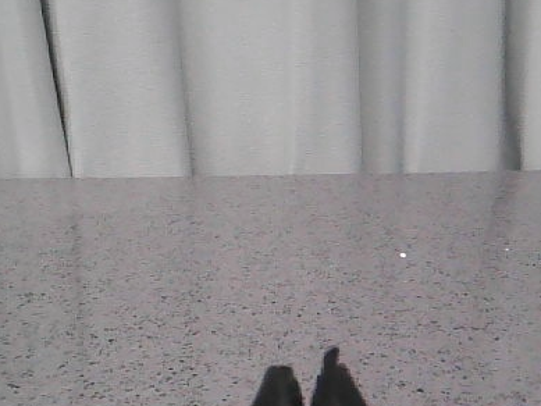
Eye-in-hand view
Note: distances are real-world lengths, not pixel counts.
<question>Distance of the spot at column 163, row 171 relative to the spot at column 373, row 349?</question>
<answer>About 0.351 m.</answer>
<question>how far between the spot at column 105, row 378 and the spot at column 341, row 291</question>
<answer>Around 0.145 m, point to point.</answer>
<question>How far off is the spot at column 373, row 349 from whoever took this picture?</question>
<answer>The depth is 0.333 m.</answer>
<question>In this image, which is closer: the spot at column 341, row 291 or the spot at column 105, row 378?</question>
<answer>The spot at column 105, row 378, I think.</answer>
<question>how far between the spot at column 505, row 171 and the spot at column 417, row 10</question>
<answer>Approximately 0.172 m.</answer>
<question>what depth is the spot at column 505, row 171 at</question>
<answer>It's 0.639 m away.</answer>
